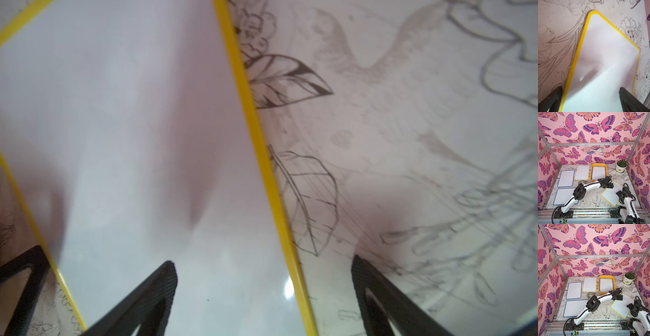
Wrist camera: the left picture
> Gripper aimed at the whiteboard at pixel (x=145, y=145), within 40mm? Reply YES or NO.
NO.
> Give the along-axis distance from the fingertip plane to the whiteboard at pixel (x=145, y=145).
Still 4.5cm.
